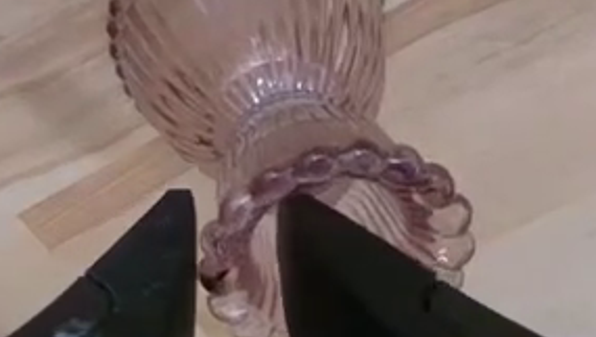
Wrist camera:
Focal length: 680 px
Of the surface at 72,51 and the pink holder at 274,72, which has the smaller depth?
the pink holder at 274,72

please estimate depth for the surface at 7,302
approx. 21.3 cm

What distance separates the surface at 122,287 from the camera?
approx. 7.0 cm

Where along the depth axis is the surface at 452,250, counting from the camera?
approx. 10.2 cm

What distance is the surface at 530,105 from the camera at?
approx. 20.5 cm

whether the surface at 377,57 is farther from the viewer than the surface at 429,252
yes

